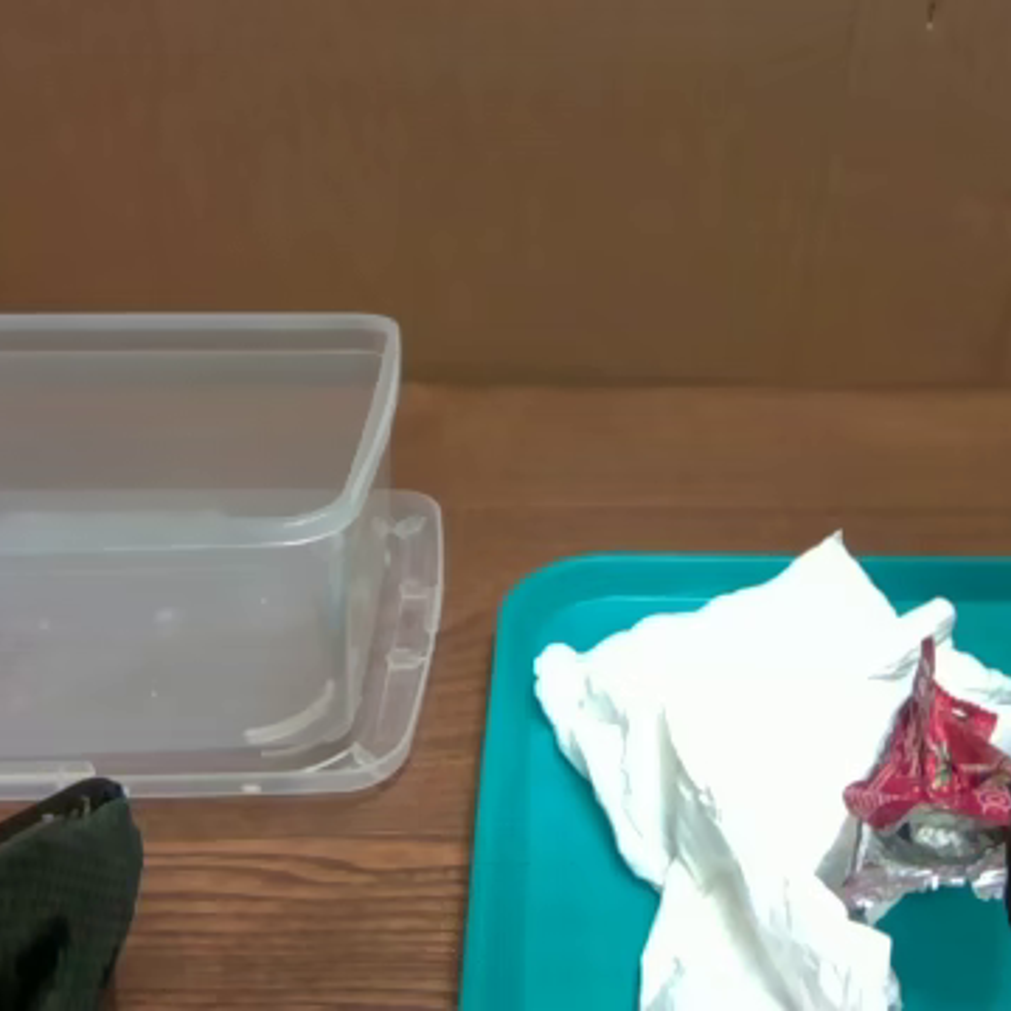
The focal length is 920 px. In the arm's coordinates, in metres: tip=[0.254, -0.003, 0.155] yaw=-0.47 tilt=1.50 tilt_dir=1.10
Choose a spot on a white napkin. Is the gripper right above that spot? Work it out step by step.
White napkin: at (723, 711)
Spot straight below the gripper: below the image
Error right in the image ≈ 0.055 m
Error up in the image ≈ 0.170 m
Image right, in the arm's axes = (cos(yaw), sin(yaw)) = (cos(-0.47), sin(-0.47)) = (0.892, -0.453)
Image up, in the arm's axes = (-sin(yaw), cos(yaw)) = (0.453, 0.892)
Move = error right * image right + error up * image up = 0.055 * (0.892, -0.453) + 0.170 * (0.453, 0.892) = (0.126, 0.127) m
New position = tip + move = (0.254, -0.003) + (0.126, 0.127) = (0.380, 0.124) m
Length of the move = sqrt(0.126^2 + 0.127^2) = 0.179 m
Lined up (within 0.02 m)? 0.179 >= 0.02, so no
